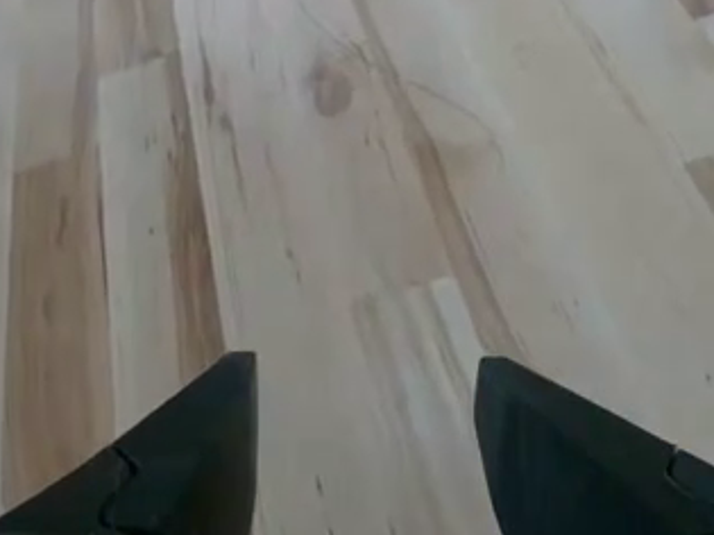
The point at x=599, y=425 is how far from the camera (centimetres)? 8.4cm.
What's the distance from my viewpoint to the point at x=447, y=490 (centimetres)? 23.0cm.
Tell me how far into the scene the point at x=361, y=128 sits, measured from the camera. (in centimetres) 31.6cm.
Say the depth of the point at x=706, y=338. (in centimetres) 24.5cm.
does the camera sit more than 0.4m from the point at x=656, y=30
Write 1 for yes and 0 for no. 0
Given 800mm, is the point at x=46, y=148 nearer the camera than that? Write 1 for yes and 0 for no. 1
